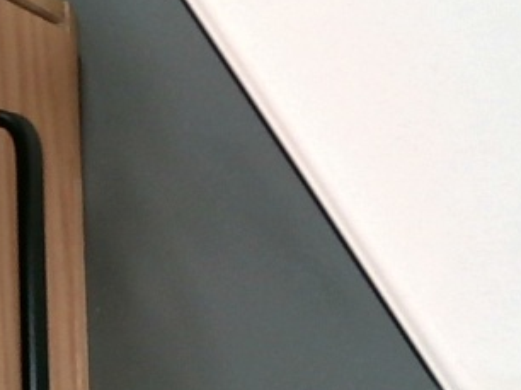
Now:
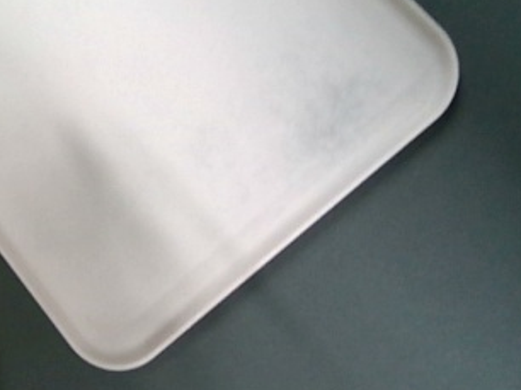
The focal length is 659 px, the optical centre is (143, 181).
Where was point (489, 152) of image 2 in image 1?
out of view
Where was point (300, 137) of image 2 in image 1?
out of view
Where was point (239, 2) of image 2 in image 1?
out of view
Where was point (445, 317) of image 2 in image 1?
out of view
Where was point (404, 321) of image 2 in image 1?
out of view
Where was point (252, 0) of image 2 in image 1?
out of view
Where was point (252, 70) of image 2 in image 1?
out of view
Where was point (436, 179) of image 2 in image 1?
out of view
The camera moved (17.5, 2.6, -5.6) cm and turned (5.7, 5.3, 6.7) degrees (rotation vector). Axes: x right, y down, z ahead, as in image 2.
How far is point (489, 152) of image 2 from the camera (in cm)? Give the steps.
In image 1: out of view, so can't triangulate
Estimated depth ≈ 35.5 cm
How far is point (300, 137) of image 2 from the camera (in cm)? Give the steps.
In image 1: out of view, so can't triangulate
Estimated depth ≈ 37.4 cm
